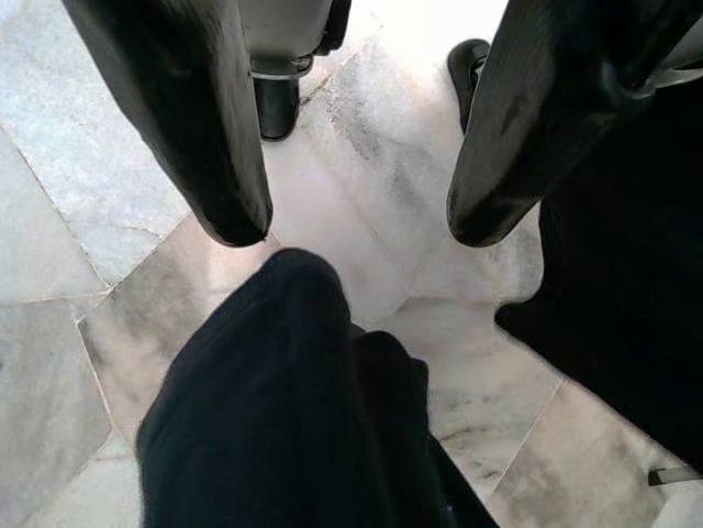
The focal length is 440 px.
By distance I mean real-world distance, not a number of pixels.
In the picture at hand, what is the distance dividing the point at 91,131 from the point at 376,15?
16.18 inches

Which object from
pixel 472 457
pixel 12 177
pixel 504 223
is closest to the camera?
pixel 504 223

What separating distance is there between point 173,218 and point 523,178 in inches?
22.94

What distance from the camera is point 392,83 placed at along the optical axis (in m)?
0.61

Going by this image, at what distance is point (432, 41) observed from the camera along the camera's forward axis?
0.61m

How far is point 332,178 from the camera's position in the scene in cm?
61.3

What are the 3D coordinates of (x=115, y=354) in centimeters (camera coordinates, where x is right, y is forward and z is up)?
(-32.3, 59.1, -11.3)

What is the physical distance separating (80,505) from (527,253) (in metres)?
0.74

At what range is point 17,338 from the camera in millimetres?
569

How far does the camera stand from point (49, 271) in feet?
1.86

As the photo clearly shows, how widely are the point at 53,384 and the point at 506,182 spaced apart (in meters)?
0.69

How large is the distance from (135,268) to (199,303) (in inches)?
3.73

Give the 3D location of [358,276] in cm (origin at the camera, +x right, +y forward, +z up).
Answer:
(0.9, 63.2, -0.7)

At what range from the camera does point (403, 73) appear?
0.61 m

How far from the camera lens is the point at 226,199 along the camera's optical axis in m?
0.08

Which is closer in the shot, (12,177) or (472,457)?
(12,177)

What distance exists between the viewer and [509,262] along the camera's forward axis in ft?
2.19

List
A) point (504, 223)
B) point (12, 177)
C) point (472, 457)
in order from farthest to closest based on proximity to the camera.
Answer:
1. point (472, 457)
2. point (12, 177)
3. point (504, 223)

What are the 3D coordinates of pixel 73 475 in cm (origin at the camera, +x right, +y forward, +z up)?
(-38.8, 59.9, -28.3)

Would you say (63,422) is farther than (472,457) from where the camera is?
No

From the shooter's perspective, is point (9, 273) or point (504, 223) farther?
point (9, 273)

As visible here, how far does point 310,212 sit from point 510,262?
31.4cm

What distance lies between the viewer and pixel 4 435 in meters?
0.58
